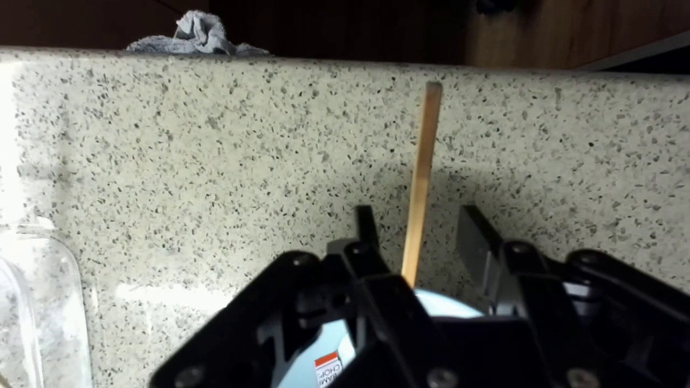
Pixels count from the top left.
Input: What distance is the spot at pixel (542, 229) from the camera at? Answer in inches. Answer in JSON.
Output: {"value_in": 10.3}
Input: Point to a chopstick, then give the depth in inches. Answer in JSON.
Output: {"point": [423, 161], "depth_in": 5.9}
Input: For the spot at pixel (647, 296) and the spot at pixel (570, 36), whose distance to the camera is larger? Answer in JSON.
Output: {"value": "spot at pixel (570, 36)"}
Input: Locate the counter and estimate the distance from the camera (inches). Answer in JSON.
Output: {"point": [216, 161], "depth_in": 11.0}
